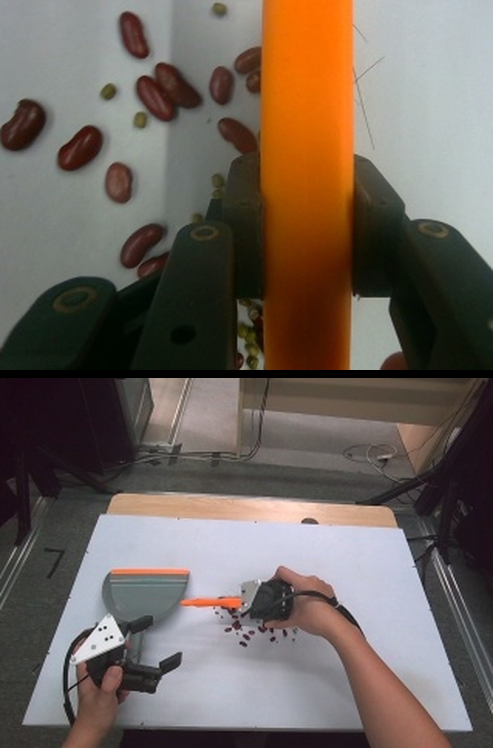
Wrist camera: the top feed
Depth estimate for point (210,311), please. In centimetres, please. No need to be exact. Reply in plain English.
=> Point (210,311) sits 5 centimetres from the camera.
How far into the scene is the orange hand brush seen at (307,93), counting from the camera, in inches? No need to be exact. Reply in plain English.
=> In this image, the depth of the orange hand brush seen at (307,93) is roughly 3 inches.
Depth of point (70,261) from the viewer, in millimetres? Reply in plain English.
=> The distance between the lens and point (70,261) is 109 millimetres.
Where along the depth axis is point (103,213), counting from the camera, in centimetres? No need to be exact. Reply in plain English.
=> The distance from the camera to point (103,213) is 11 centimetres.
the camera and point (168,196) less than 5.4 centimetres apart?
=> No
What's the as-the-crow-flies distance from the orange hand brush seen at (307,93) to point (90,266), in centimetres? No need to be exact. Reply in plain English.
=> The distance from the orange hand brush seen at (307,93) to point (90,266) is 9 centimetres.
